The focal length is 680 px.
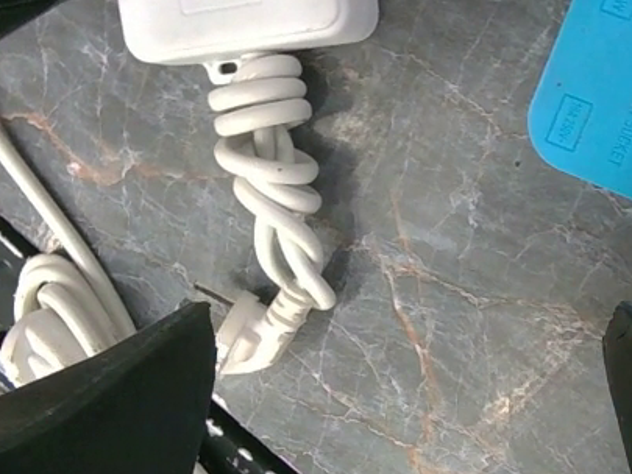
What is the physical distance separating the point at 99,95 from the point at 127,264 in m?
0.067

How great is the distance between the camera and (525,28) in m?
0.196

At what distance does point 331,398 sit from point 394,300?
0.049 metres

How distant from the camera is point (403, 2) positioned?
211mm

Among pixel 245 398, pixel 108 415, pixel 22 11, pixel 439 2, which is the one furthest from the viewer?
pixel 245 398

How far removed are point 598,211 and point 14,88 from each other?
0.759ft

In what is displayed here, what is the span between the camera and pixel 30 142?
0.293m

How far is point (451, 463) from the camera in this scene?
24.0 cm

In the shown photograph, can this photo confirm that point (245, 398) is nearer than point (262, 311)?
No

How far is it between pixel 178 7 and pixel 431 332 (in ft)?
0.434

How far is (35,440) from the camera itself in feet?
0.274

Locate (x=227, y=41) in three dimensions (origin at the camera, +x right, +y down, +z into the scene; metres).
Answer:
(-0.026, -0.058, 0.207)

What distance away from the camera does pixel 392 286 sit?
0.770 feet

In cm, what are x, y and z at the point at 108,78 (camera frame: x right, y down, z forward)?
(-7.7, -6.0, 26.8)

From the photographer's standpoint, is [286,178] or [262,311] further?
[262,311]

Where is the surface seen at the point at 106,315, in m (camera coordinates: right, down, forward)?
(-0.081, 0.031, 0.279)

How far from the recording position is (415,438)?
245 millimetres

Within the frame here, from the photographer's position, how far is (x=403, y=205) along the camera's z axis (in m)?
0.226

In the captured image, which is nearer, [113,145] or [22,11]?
[22,11]

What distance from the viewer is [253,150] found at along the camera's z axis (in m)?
0.225

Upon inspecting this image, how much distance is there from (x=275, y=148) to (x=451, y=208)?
0.061 metres

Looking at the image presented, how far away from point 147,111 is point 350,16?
9.9 cm

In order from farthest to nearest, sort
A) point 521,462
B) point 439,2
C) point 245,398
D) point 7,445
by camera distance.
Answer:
1. point 245,398
2. point 521,462
3. point 439,2
4. point 7,445
